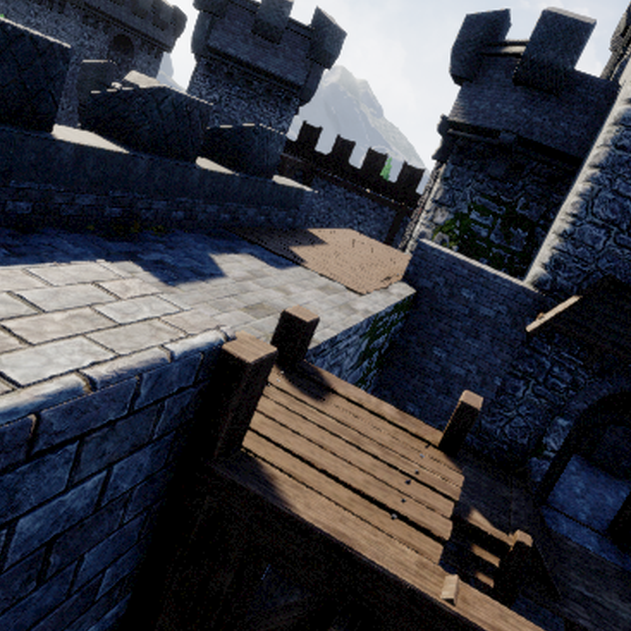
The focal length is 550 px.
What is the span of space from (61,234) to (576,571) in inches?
444

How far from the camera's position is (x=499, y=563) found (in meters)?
9.16

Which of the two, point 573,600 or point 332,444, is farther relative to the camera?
point 573,600

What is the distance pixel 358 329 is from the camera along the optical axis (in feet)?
26.7

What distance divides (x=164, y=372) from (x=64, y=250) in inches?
178

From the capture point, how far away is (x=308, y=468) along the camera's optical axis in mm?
3601

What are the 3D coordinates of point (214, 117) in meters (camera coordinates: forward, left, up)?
(26.94, 4.92, 9.68)

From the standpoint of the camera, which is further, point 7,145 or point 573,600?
point 573,600

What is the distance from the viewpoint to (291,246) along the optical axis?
36.9 ft

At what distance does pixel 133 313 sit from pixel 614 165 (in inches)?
443

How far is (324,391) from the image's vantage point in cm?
484

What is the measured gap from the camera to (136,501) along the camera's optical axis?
2.68 m

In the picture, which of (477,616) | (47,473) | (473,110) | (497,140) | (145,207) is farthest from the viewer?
(473,110)

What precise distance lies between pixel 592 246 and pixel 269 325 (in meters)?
8.11

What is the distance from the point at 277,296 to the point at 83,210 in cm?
273

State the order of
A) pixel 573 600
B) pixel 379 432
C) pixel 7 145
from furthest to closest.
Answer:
pixel 573 600
pixel 7 145
pixel 379 432

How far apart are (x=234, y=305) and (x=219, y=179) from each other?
3.78m

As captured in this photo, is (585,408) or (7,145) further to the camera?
(585,408)

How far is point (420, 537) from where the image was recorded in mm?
3355

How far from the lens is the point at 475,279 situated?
12086 millimetres

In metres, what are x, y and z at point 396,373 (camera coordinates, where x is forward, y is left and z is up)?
(13.04, -1.94, -1.38)

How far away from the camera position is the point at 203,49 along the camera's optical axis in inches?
998

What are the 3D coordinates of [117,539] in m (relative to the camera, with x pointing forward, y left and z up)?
(2.69, 0.95, -1.07)
